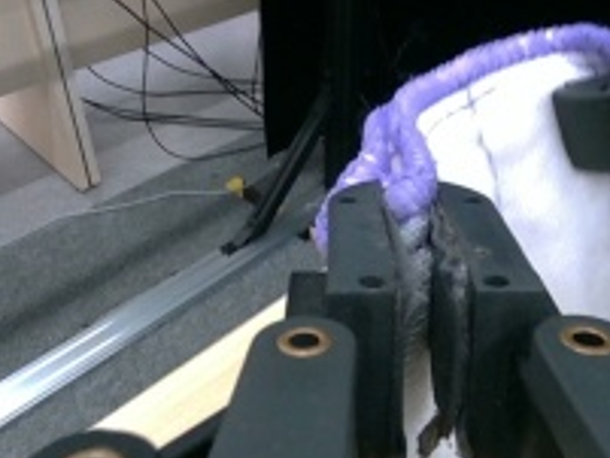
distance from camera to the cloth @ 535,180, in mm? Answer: 153 mm
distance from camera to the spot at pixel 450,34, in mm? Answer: 1250 mm
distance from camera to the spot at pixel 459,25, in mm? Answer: 1220 mm
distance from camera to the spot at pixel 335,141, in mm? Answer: 1583 mm
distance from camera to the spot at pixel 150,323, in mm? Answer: 1385 mm
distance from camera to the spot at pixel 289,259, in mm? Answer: 1542 mm
